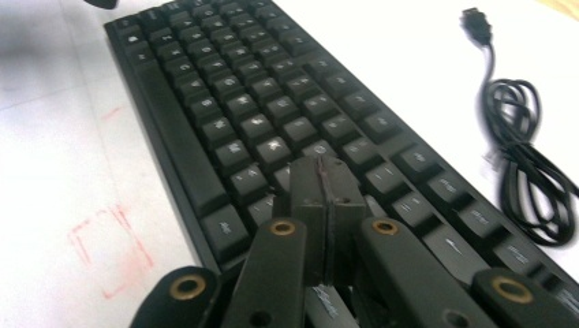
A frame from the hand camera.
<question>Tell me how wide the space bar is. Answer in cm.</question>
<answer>approx. 1.6 cm</answer>
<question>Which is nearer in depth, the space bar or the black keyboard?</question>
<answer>the space bar</answer>
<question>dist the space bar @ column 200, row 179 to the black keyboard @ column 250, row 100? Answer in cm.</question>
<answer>approx. 5.6 cm</answer>
